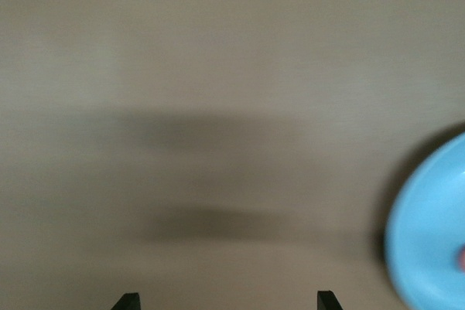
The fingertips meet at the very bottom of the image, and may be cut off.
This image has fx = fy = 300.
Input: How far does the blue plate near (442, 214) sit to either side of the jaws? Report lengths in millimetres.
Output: 182 millimetres right
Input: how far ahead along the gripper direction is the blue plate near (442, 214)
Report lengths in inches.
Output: About 3.9 inches
